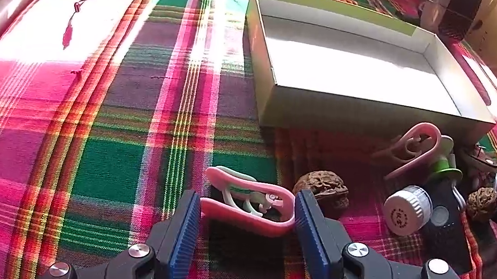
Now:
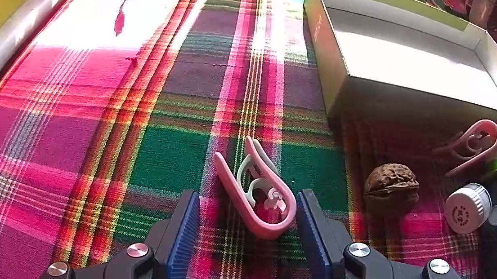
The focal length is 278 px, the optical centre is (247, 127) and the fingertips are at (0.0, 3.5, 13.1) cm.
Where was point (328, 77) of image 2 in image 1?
[260, 86]
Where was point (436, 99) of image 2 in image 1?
[375, 104]
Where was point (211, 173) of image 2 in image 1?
[145, 182]
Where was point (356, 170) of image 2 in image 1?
[288, 176]
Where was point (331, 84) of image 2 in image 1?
[262, 93]
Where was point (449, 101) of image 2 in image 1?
[389, 107]
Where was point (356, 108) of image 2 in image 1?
[288, 117]
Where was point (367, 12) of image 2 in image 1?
[309, 20]
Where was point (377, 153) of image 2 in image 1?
[310, 160]
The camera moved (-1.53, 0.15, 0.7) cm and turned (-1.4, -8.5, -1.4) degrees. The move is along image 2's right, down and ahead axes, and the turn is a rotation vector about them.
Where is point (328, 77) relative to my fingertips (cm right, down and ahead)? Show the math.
In image 1: (260, 86)
Lens distortion: too large to triangulate
Depth: about 16.8 cm
Right of the camera: about 5.1 cm
Down from the camera: about -3.2 cm
Offset = (right, down, depth) - fingertips = (5.1, -3.2, 16.8) - (0.0, 3.5, 13.1) = (5.1, -6.7, 3.7) cm
Between the fingers? no
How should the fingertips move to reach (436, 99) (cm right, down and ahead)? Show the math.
In image 1: (375, 104)
Lens distortion: too large to triangulate
Depth: about 14.3 cm
Right of the camera: about 11.8 cm
Down from the camera: about -1.8 cm
Offset = (right, down, depth) - fingertips = (11.8, -1.8, 14.3) - (0.0, 3.5, 13.1) = (11.8, -5.3, 1.2) cm
Between the fingers? no
